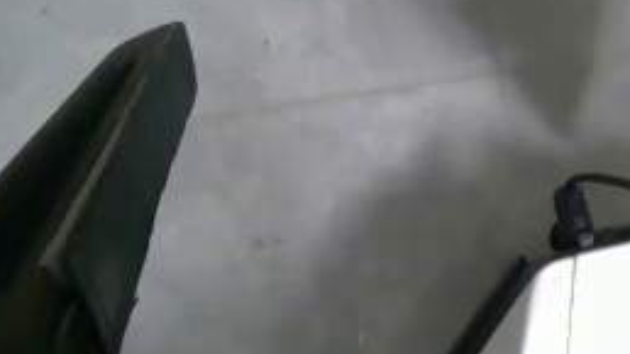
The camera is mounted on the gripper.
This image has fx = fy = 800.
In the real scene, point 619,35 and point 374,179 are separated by 30.9 cm, point to point.
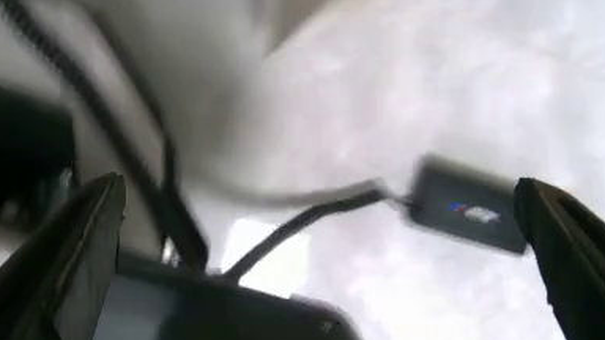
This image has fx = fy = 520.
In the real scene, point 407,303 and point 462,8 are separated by 47.6 cm, point to point.
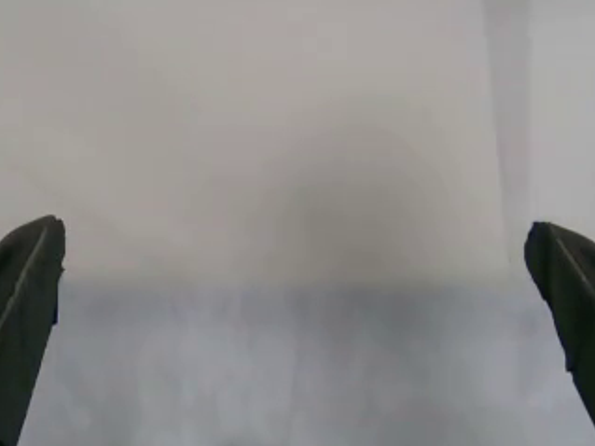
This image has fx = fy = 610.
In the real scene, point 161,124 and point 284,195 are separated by 13.9 cm, point to point.
